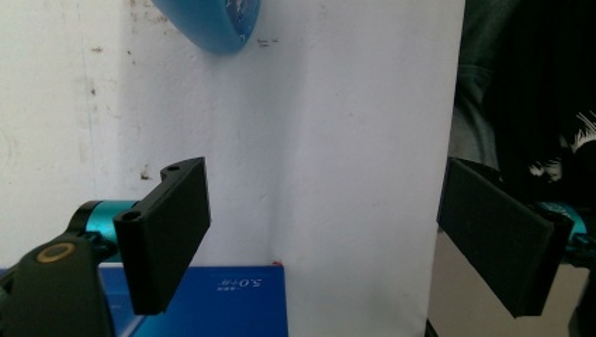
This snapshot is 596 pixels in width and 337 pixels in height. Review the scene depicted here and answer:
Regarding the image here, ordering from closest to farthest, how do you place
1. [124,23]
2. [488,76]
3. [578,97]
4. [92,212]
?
[92,212], [124,23], [578,97], [488,76]

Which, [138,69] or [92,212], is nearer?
[92,212]

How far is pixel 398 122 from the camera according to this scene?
0.260m

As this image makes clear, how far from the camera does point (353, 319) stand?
0.955 feet

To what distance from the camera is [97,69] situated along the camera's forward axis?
23.3 cm

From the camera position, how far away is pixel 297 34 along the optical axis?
24.0cm

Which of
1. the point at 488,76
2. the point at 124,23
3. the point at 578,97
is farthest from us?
the point at 488,76

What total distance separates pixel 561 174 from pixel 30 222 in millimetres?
523

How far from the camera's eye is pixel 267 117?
0.250m

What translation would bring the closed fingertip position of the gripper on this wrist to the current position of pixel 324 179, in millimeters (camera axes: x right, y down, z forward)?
(13, 2, 150)

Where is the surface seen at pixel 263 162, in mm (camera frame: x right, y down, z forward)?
(-29, -5, 257)

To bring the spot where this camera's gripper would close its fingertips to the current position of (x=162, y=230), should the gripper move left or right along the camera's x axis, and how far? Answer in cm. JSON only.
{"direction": "left", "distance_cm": 4.3}

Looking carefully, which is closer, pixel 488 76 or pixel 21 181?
pixel 21 181

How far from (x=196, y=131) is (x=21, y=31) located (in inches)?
5.61

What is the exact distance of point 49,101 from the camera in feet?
0.771

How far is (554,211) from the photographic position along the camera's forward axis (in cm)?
7.0

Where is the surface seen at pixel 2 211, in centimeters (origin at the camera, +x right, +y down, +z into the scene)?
(-24.2, 3.5, 24.8)

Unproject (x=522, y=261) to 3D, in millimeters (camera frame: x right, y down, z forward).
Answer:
(52, 22, 71)

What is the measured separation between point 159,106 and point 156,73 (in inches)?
0.98

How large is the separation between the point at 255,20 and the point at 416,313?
0.990ft

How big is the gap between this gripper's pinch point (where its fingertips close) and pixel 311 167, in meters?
0.148

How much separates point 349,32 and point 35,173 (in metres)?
0.276

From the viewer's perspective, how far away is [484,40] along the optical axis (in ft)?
1.150

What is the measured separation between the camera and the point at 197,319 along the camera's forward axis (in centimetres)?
19.7

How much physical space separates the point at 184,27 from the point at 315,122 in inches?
4.74

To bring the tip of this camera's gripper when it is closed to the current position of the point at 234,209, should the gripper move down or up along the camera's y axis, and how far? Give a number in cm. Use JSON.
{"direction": "down", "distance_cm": 2.8}
